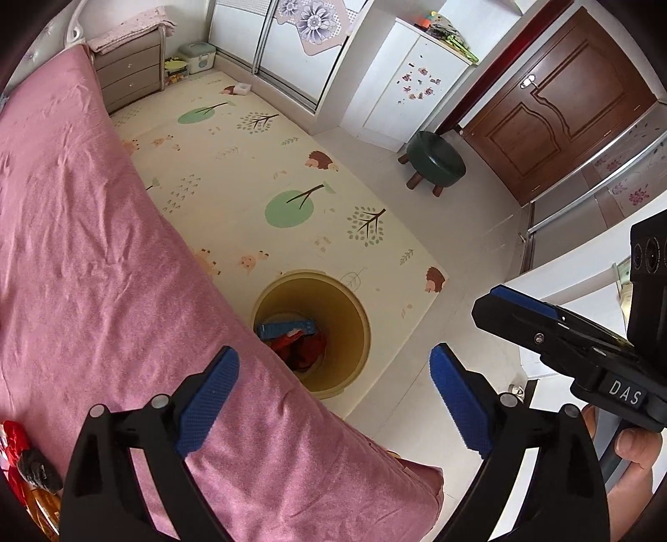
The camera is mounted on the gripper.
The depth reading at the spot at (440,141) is 119cm.
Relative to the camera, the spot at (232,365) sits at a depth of 10cm.
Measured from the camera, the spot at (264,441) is 23cm away.
